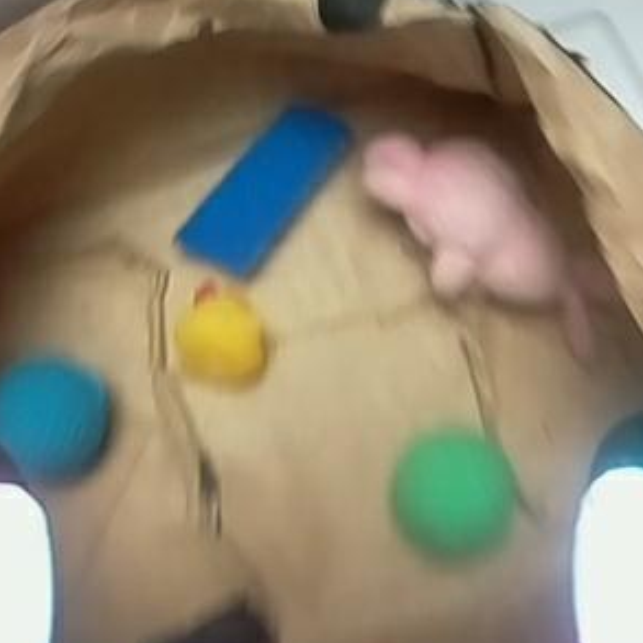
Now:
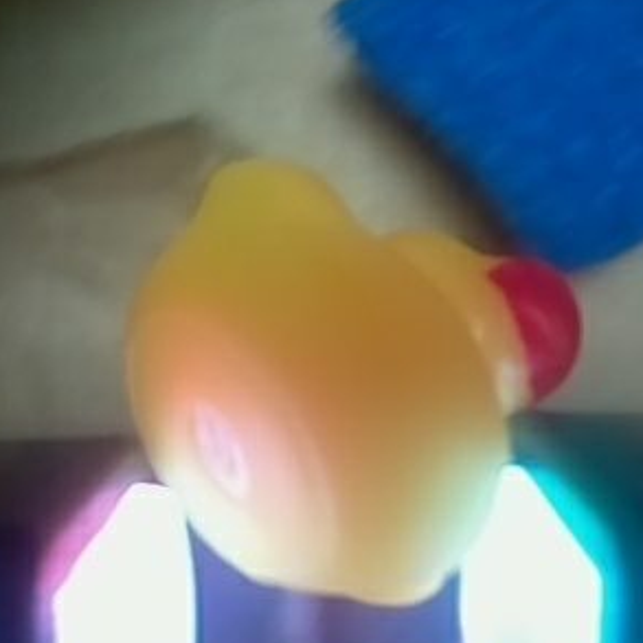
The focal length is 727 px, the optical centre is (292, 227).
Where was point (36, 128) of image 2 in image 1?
[75, 243]
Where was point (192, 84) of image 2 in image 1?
[115, 227]
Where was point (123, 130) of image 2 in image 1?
[98, 241]
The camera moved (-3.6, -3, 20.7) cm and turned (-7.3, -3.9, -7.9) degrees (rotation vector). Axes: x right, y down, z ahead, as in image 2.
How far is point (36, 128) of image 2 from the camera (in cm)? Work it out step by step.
Same point in image 1: (75, 243)
Lens distortion: small
Corrected for the turn = (75, 243) rotated by (7.3, 3.9, 7.9) degrees = (133, 124)
Parallax in x = 133 - 36 = 97 px
Pixels from centre = 133 - 292 = -159 px
Depth = (focal length * move right - pixels from centre * move ahead) / parallax = (727 * (-3.6) - (-159) * 20.7) / 97 = (-2617.2 - (-3291.3)) / 97 = 674.1 / 97 = 6.9 cm
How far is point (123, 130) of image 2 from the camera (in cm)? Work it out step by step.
Same point in image 1: (98, 241)
Lens distortion: small
Corrected for the turn = (98, 241) rotated by (7.3, 3.9, 7.9) degrees = (155, 126)
Parallax in x = 155 - 123 = 32 px
Pixels from centre = 155 - 292 = -137 px
Depth = (focal length * move right - pixels from centre * move ahead) / parallax = (727 * (-3.6) - (-137) * 20.7) / 32 = (-2617.2 - (-2835.9)) / 32 = 218.7 / 32 = 6.8 cm
